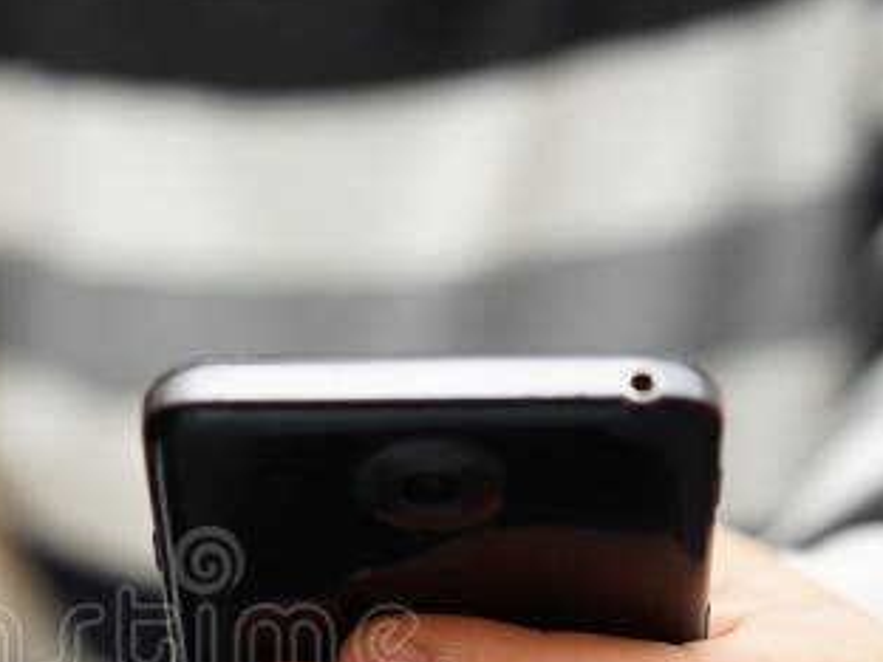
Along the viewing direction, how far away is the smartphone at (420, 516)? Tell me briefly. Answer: The smartphone at (420, 516) sits about 0.393 meters away.
